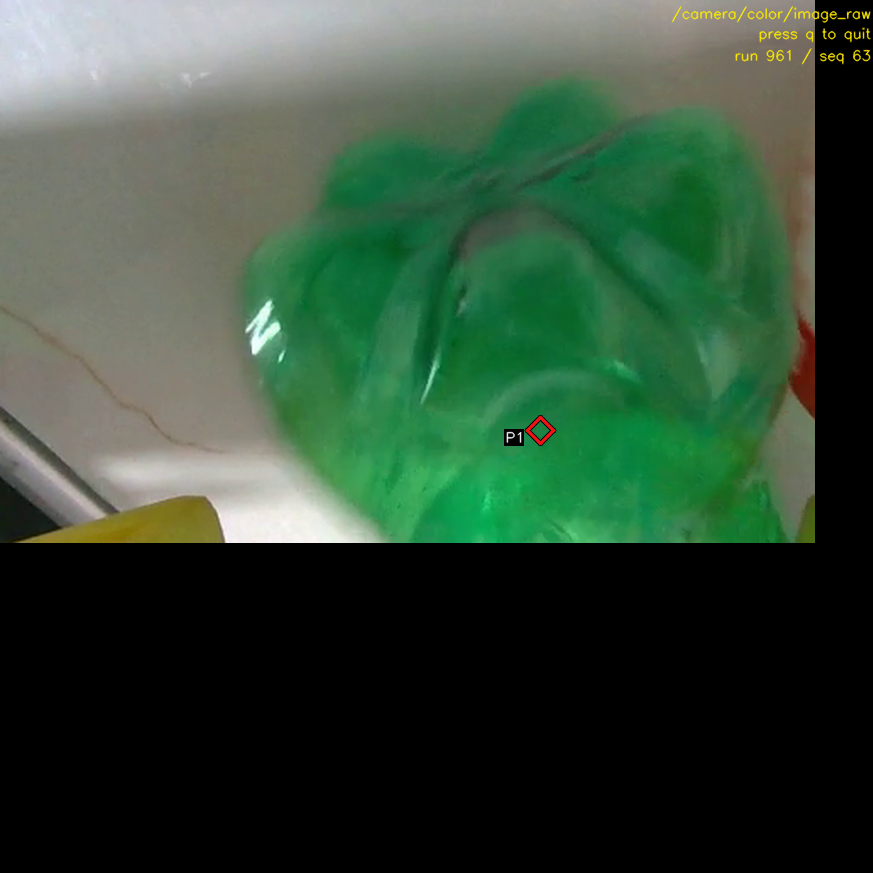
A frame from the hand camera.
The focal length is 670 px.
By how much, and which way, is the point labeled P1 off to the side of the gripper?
right: 0.6 centimeters
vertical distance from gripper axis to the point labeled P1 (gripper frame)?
up: 1.2 centimeters
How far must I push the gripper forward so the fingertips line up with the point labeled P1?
0.6 centimeters
